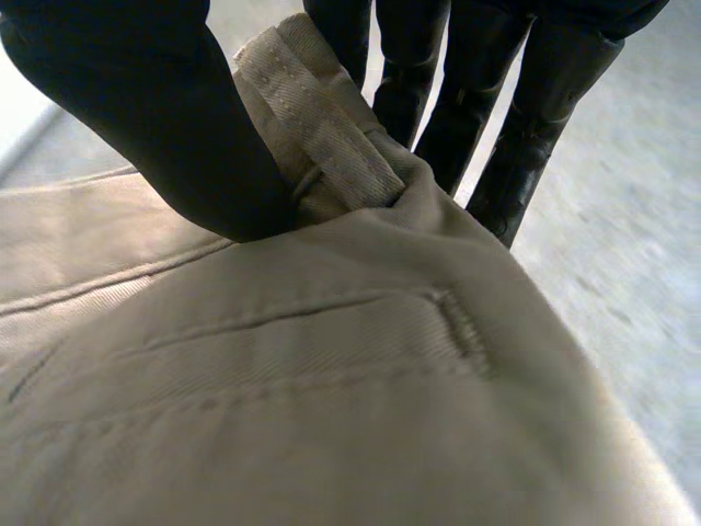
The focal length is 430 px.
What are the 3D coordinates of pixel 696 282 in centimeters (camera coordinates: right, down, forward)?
(60.0, 3.9, 73.3)

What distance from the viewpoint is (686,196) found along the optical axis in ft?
2.65

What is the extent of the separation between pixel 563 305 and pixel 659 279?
7.38 inches

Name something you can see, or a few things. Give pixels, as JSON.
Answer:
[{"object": "shorts", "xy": [330, 396]}, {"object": "waistband", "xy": [319, 122]}]

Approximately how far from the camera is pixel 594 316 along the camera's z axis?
70.4cm

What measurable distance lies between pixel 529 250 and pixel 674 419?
1.076 ft

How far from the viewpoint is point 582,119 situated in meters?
0.88

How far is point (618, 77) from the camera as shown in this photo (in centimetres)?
93.1

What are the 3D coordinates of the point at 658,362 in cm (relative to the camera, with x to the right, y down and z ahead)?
(49.6, 16.3, 67.8)

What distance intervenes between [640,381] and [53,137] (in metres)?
1.11

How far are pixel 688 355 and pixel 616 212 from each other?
26.9cm

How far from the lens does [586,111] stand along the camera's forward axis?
897 mm

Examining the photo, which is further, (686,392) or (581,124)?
(581,124)

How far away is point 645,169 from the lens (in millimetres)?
835

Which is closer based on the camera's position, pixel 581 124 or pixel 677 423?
pixel 677 423

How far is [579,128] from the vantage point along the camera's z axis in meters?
0.87

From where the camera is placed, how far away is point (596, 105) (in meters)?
0.90
